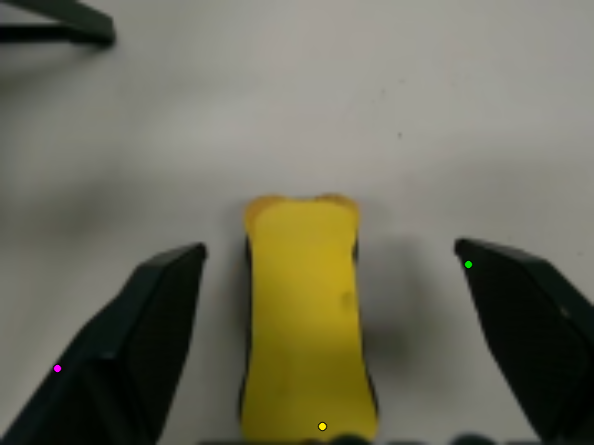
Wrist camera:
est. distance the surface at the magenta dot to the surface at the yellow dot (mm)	62
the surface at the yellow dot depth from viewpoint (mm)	90
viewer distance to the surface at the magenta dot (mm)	57
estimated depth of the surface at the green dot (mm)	97
